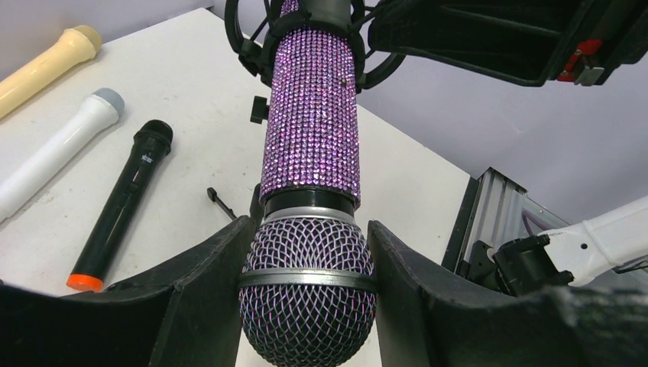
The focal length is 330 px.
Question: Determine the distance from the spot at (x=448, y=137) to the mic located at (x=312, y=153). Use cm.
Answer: roughly 65.8 centimetres

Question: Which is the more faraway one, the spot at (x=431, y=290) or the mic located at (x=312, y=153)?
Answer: I'd go with the mic located at (x=312, y=153).

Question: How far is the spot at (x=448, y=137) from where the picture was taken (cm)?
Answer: 71.1 centimetres or so.

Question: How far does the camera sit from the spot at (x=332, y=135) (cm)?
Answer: The spot at (x=332, y=135) sits about 12.7 centimetres away.

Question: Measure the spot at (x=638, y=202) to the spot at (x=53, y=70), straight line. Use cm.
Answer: Close to 78.0 centimetres.

